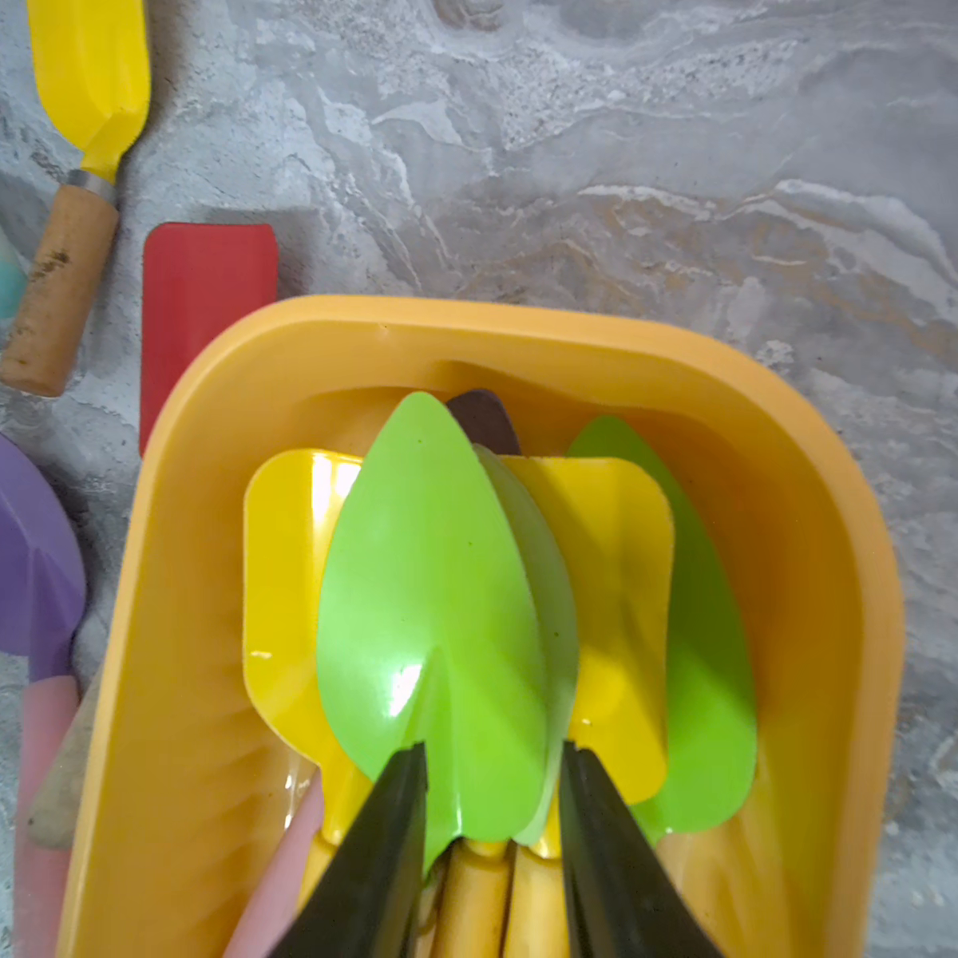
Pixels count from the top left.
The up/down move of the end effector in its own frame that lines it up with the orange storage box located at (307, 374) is 46 mm up.
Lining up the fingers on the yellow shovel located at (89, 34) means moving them 173 mm left and 141 mm up.
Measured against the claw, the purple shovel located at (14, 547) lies left.
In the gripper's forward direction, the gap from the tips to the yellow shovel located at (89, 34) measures 213 mm.
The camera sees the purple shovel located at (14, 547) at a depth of 238 mm.
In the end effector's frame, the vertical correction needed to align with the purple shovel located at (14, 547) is 46 mm down.
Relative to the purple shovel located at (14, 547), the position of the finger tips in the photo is lower.
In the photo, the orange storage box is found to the left of the gripper.
